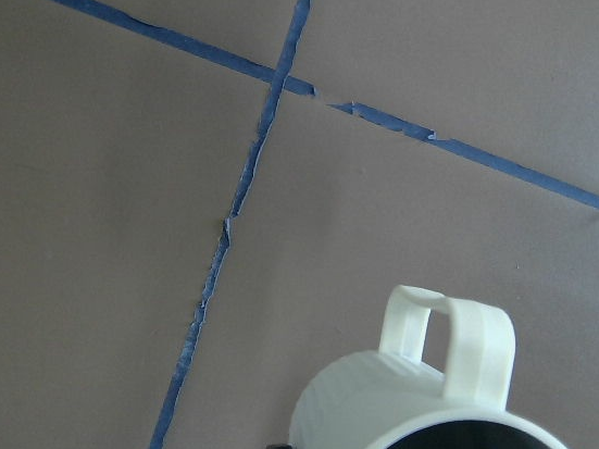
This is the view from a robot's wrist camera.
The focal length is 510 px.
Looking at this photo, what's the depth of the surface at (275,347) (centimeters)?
38.8 cm

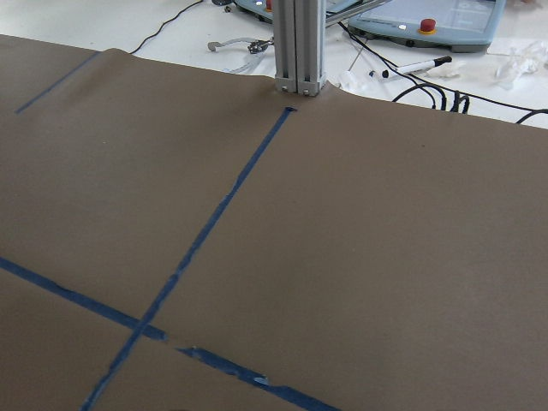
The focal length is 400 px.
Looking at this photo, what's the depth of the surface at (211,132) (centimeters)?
53.4 cm

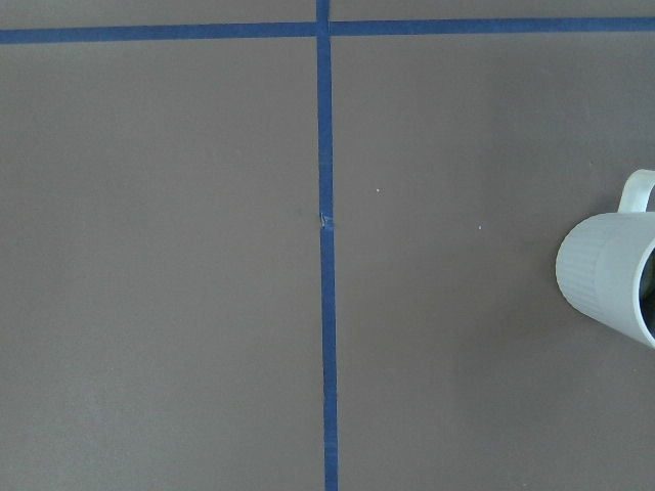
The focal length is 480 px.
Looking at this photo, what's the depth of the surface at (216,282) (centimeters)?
34.4 cm

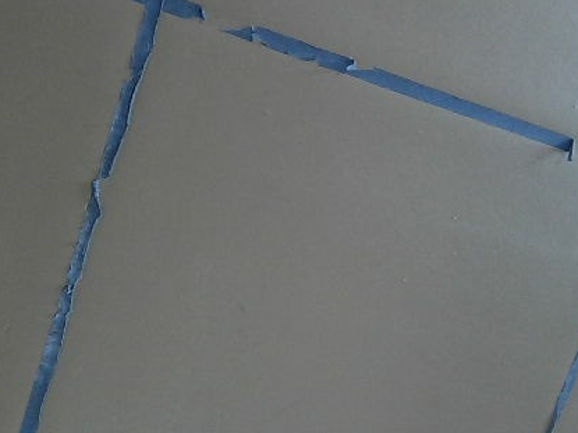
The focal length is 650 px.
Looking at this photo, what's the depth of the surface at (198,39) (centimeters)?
35.5 cm

